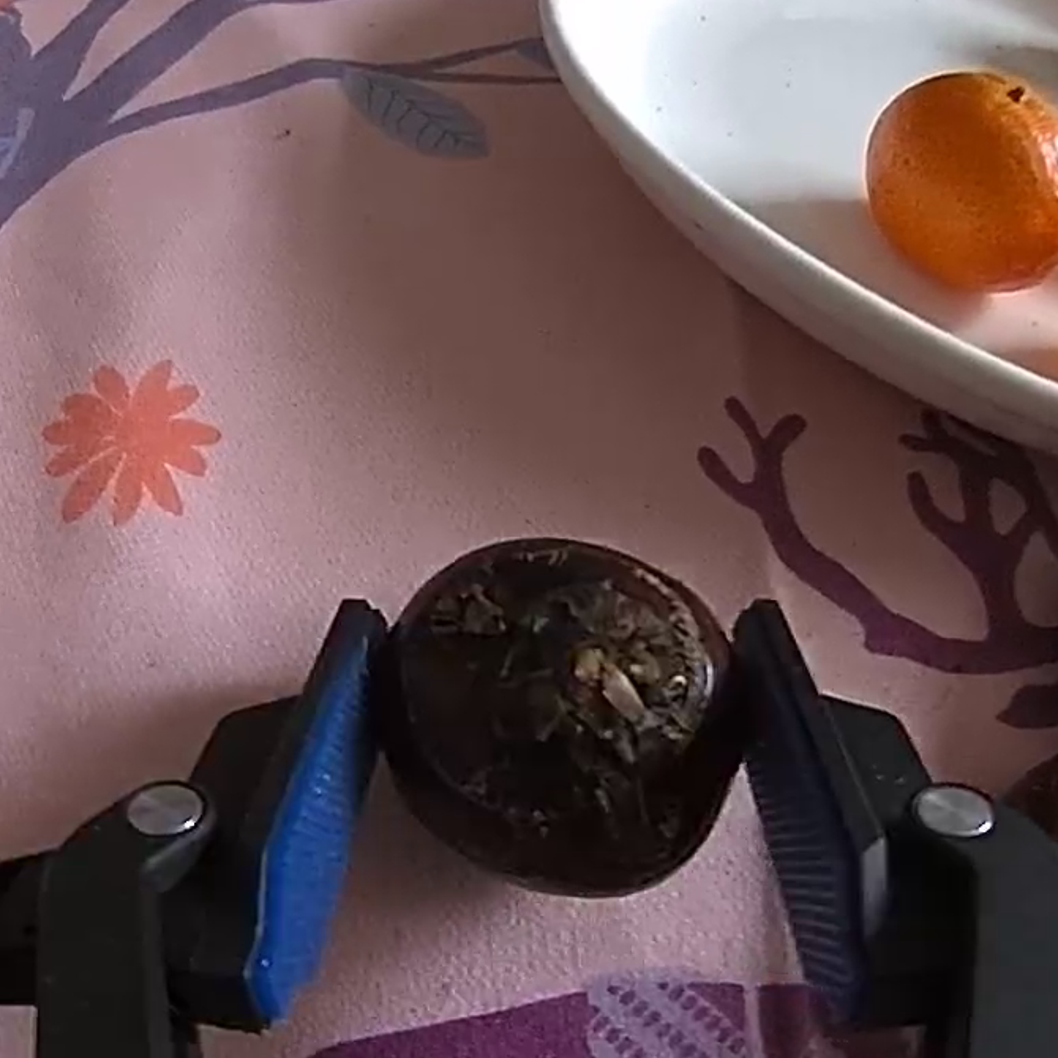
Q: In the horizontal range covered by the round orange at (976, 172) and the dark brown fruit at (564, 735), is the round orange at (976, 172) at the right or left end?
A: Right.
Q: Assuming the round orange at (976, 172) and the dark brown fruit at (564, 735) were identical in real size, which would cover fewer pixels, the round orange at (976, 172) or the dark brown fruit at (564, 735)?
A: The round orange.
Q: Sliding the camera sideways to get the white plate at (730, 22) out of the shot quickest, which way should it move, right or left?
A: Left.
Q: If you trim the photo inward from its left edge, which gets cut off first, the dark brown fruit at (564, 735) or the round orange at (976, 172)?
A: The dark brown fruit.
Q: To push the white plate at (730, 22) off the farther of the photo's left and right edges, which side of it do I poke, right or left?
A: Right.
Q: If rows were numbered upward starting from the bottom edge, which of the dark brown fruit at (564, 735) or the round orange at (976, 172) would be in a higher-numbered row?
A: The round orange.
